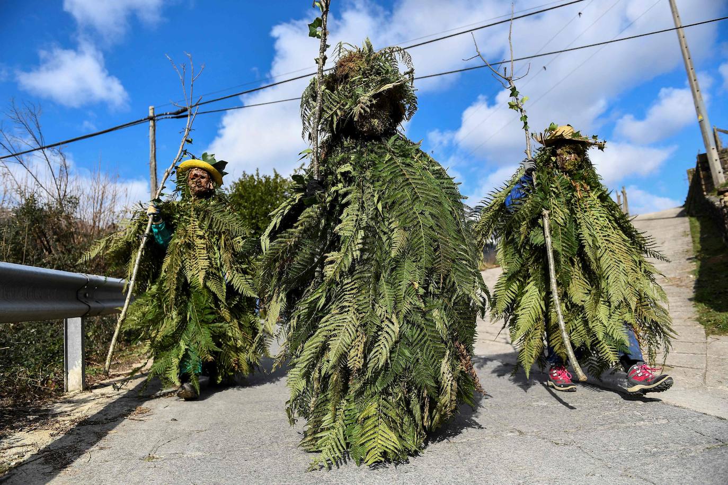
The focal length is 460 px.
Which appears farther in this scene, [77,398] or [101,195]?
[101,195]

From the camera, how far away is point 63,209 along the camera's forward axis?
8156 millimetres

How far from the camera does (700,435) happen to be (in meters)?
2.54

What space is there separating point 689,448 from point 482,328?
6.70 metres

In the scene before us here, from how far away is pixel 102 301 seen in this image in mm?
4793

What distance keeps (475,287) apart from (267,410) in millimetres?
2165

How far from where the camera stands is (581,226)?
3.76 meters

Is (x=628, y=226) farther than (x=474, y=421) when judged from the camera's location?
Yes

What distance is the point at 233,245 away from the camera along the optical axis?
4.32 meters

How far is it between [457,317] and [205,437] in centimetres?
186

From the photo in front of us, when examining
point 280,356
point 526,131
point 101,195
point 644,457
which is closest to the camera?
point 644,457

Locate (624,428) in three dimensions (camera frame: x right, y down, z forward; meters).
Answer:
(1.61, 1.15, 2.83)

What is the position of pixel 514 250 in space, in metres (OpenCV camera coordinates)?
(1.31, 0.07, 4.00)

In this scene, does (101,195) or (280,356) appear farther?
(101,195)

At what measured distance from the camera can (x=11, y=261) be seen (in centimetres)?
646

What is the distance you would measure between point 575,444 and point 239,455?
1939 mm

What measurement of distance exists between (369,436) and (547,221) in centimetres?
207

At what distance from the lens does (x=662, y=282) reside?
9.74 meters

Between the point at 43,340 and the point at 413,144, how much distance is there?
175 inches

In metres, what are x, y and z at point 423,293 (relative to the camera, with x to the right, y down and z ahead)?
(0.33, 0.28, 2.51)

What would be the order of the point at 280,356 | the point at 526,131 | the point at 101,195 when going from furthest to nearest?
the point at 101,195
the point at 526,131
the point at 280,356

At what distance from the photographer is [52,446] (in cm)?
282

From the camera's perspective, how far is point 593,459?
235 centimetres
